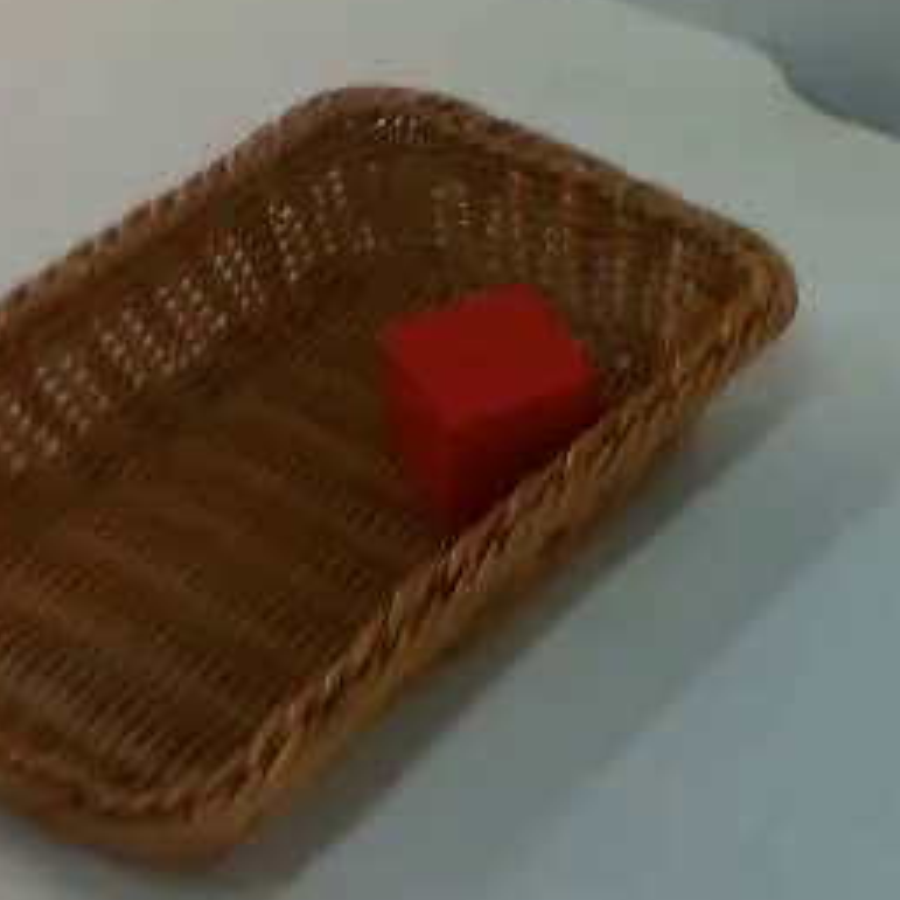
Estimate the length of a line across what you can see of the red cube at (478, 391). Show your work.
Real span: about 6.4 cm
Edges: (394, 448), (566, 333)
Span in the image = sqrt((566 - 394)^2 + (448 - 333)^2) = 207 px
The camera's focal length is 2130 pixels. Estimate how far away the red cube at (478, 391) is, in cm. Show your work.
Depth = focal length * real span / span in the image = 2130 * 6.4 / 207 = 65.9 cm
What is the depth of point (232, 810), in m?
0.510
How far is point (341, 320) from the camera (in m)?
0.719
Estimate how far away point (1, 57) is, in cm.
86.6
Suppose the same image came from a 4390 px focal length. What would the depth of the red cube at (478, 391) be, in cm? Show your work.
Depth = focal length * real span / span in the image = 4390 * 6.4 / 207 = 135.7 cm
